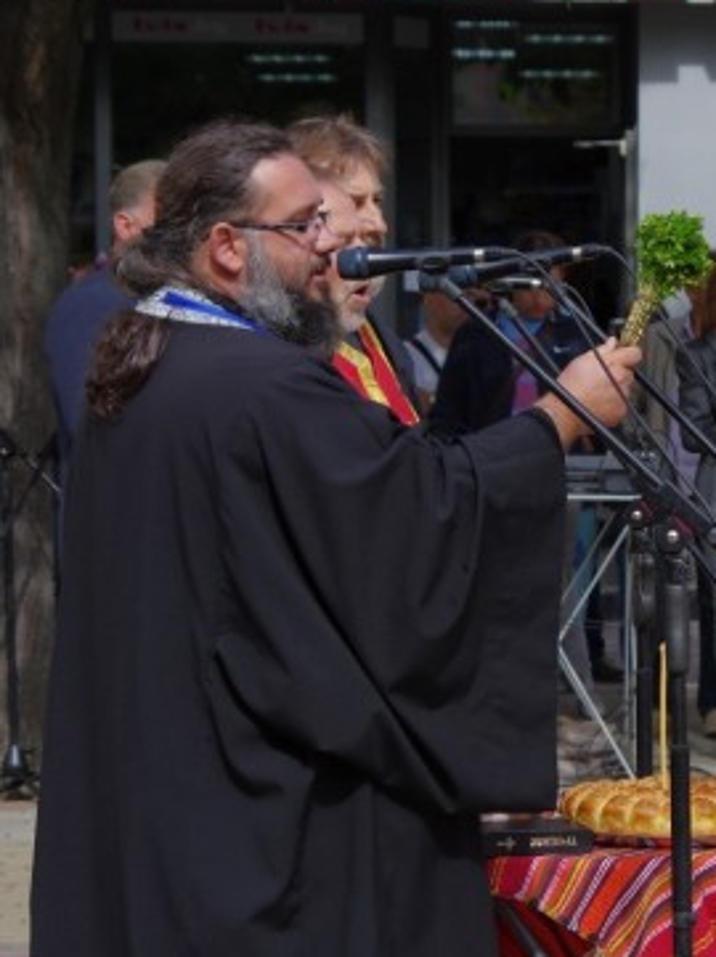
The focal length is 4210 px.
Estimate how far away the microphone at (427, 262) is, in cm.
681.8
